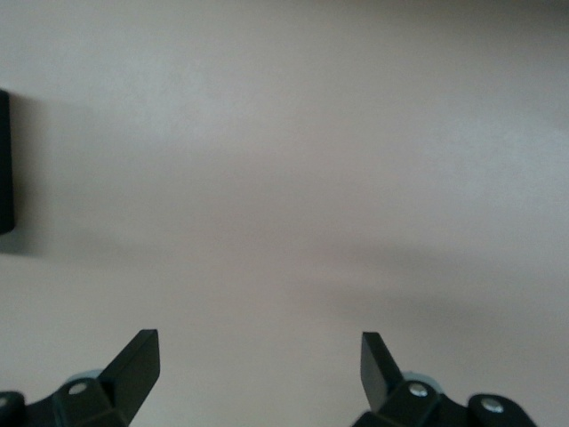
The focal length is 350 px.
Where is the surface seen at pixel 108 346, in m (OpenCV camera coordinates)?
(-0.303, 0.223, 0.579)

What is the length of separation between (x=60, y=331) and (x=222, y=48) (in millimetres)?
534

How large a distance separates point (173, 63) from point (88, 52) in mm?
130

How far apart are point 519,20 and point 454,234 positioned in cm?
31.6

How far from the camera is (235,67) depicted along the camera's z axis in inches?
19.87

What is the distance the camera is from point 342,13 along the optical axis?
48.9 cm

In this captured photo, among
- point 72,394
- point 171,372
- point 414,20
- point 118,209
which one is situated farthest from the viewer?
point 171,372

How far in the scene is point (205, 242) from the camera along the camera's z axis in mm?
546

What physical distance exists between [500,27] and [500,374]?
1.757ft

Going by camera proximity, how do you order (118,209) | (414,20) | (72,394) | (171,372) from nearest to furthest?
1. (72,394)
2. (414,20)
3. (118,209)
4. (171,372)

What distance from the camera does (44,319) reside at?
22.67 inches

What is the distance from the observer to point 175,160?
52.8 cm

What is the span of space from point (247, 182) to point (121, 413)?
429 millimetres

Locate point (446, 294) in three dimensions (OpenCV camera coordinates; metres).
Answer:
(0.254, 0.126, 0.544)

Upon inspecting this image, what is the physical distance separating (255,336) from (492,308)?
385 millimetres

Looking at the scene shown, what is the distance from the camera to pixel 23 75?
1.697 feet

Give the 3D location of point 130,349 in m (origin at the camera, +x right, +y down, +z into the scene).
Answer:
(-0.059, 0.050, 0.128)

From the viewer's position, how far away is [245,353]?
0.571m

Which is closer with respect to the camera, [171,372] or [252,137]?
[252,137]

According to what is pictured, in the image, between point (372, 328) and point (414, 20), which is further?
point (372, 328)

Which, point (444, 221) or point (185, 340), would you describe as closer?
point (444, 221)

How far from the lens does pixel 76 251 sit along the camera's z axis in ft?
1.824

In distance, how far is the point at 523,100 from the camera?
1.630 ft
